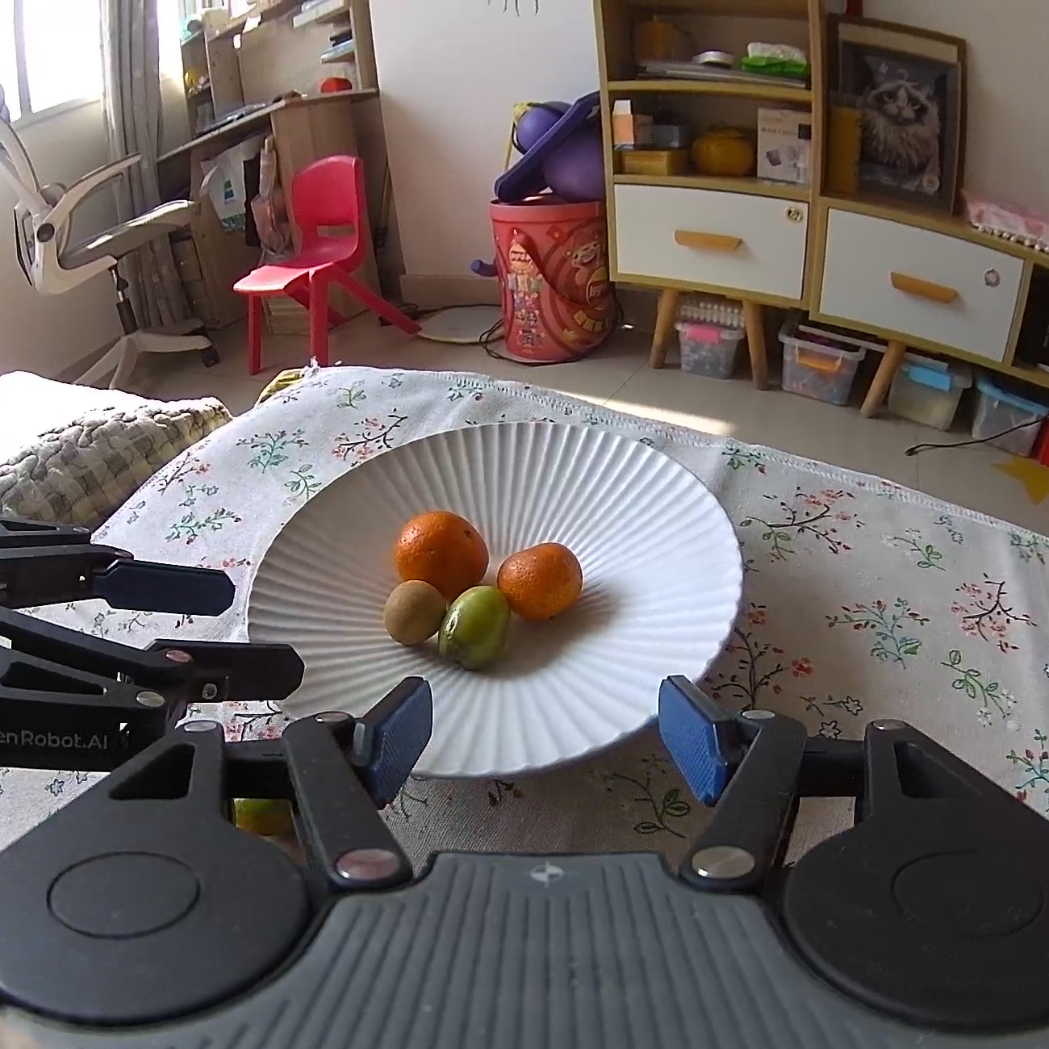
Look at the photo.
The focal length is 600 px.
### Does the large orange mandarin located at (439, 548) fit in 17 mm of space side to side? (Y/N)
N

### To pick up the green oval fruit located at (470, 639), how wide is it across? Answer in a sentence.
It measures about 25 mm.

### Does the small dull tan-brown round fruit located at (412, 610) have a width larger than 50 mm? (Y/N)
N

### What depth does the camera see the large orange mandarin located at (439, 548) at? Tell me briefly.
About 252 mm from the camera.

